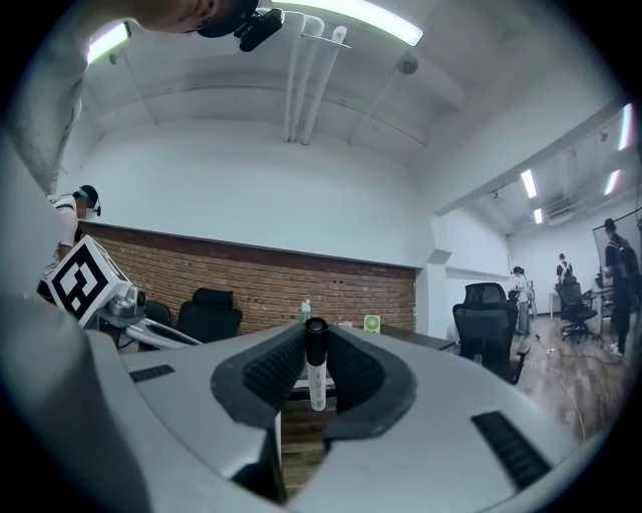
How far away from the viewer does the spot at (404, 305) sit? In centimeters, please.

163.4 cm

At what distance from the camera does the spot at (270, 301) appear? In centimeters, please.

128.2 cm

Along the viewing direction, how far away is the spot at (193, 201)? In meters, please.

1.148 m

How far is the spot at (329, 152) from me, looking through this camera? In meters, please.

1.693 m

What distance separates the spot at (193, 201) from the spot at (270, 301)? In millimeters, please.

1195 mm

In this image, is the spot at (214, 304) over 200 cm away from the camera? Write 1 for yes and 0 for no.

0

